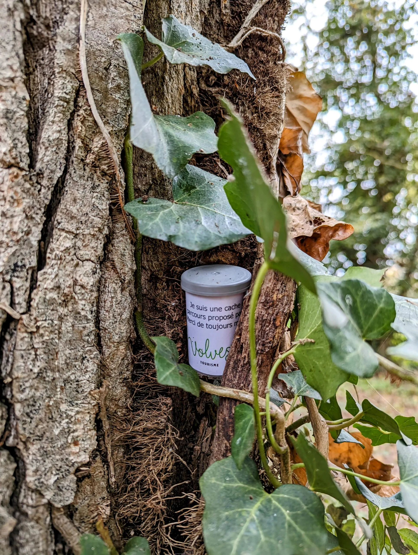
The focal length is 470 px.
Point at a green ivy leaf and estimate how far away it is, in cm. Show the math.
Position in the image: (256, 199)
Edges: (221, 101), (312, 291)
Size in pixels = √((312 - 221)² + (291 - 101)²) = 211 px
Real size ≈ 6.9 cm
Distance = focal length × real size / size in pixels = 470 × 6.9 / 211 = 15.4 cm
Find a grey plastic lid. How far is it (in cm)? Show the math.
Position in the image: (216, 280)
Edges: (181, 281), (250, 279)
Size in pixels = √((250 - 181)² + (281 - 279)²) = 69 px
Real size ≈ 3.3 cm
Distance = focal length × real size / size in pixels = 470 × 3.3 / 69 = 22.5 cm
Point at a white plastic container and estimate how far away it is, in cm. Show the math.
Position in the image: (212, 313)
Edges: (205, 374), (219, 264)
Size in pixels = √((219 - 205)² + (374 - 264)²) = 111 px
Real size ≈ 5.3 cm
Distance = focal length × real size / size in pixels = 470 × 5.3 / 111 = 22.4 cm
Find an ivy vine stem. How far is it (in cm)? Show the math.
Position in the image: (253, 366)
Edges: (261, 265), (275, 486)
Size in pixels = √((275 - 261)² + (486 - 265)²) = 221 px
Real size ≈ 8.6 cm
Distance = focal length × real size / size in pixels = 470 × 8.6 / 221 = 18.3 cm
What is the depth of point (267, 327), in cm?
21.1
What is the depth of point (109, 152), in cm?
22.2
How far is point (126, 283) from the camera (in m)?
0.237
